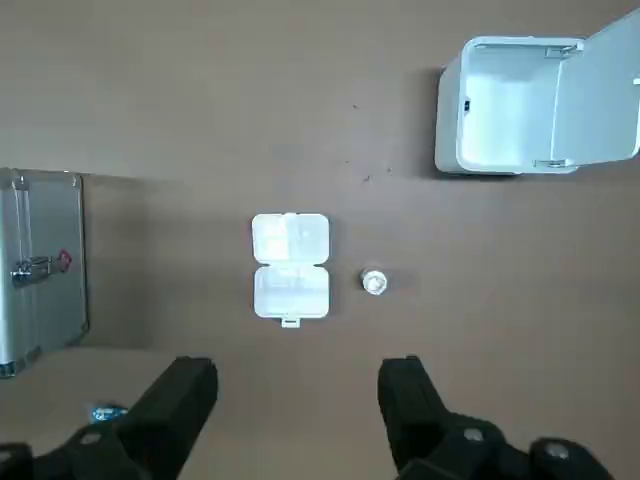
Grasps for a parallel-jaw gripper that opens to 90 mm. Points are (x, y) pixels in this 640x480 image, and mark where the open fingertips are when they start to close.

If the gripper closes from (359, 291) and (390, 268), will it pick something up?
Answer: Yes

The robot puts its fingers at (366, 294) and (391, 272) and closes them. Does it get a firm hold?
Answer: Yes

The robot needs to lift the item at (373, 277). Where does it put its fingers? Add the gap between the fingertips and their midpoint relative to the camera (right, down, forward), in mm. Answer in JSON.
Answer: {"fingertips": [[357, 286], [389, 270]], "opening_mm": 52, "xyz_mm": [73, 50, 567]}

